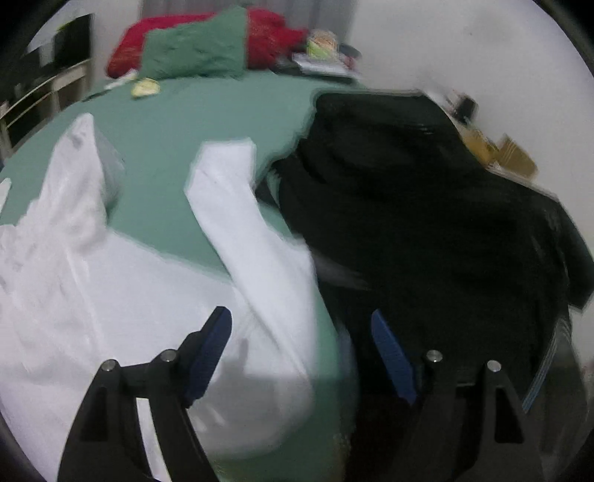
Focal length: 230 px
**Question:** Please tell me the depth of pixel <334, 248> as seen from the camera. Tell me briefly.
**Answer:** Roughly 0.221 meters.

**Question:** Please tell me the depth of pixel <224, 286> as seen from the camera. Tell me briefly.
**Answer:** Roughly 0.192 meters.

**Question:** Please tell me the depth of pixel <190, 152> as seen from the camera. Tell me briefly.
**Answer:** Roughly 0.297 meters.

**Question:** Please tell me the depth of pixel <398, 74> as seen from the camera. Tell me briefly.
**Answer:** Roughly 1.306 meters.

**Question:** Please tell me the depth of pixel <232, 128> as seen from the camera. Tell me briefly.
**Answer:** Roughly 0.359 meters.

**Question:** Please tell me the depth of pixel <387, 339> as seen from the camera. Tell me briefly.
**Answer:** Roughly 0.090 meters.

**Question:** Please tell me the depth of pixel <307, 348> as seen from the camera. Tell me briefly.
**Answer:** 0.179 meters from the camera.

